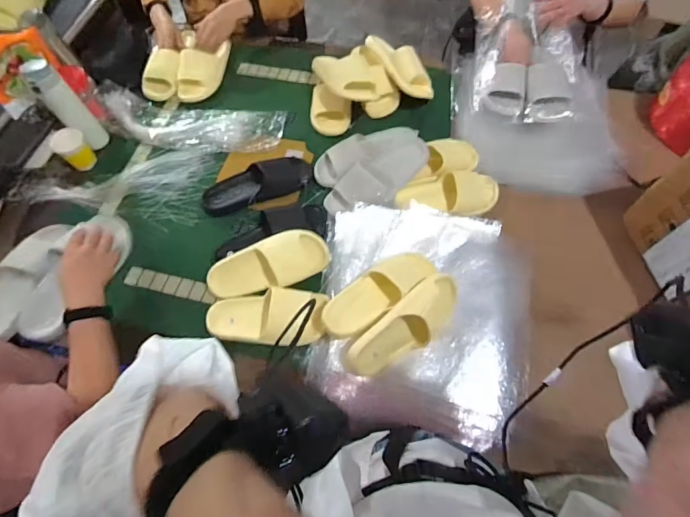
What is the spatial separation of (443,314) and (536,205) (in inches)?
14.38

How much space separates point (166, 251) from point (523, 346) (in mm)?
757

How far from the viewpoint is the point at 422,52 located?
1.949 meters

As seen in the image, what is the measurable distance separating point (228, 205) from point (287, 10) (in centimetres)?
60.4

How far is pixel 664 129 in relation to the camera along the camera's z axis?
0.923 m

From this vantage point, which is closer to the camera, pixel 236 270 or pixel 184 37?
pixel 236 270

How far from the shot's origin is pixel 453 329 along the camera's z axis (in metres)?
0.757

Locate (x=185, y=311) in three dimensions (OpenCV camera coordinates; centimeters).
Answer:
(-31.4, 10.4, 80.7)

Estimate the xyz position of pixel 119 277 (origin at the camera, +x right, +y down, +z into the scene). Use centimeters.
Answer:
(-45.8, 3.9, 84.4)

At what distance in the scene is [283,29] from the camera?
1.306m

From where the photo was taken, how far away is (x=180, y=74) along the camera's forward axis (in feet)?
3.504

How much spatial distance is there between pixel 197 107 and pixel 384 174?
547mm

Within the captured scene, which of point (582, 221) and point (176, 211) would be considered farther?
point (176, 211)

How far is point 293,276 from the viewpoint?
2.613 ft

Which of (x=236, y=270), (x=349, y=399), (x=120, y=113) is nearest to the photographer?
(x=349, y=399)

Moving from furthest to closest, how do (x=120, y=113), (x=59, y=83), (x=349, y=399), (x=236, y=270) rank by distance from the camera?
(x=120, y=113)
(x=59, y=83)
(x=236, y=270)
(x=349, y=399)

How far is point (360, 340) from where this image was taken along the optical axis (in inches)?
27.25

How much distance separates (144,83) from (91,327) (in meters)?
0.680

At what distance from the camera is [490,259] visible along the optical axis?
0.803m

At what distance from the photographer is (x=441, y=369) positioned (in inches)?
28.74

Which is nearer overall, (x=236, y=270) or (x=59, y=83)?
(x=236, y=270)

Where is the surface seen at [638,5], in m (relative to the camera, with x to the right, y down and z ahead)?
(0.718, -0.618, 0.946)

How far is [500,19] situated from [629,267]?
0.661 m
